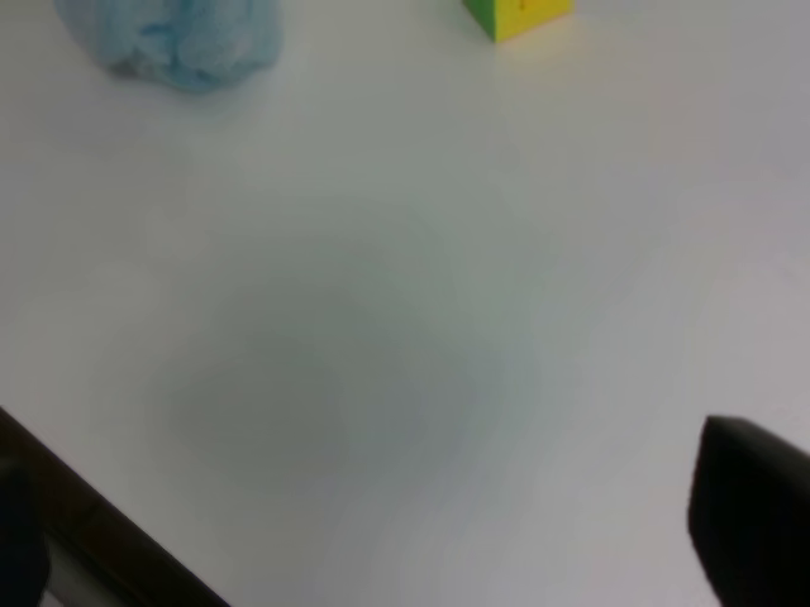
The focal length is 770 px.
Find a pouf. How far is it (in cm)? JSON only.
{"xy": [171, 38], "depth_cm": 43.1}
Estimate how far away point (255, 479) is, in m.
0.355
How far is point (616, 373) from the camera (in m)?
0.374
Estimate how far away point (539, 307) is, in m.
0.388
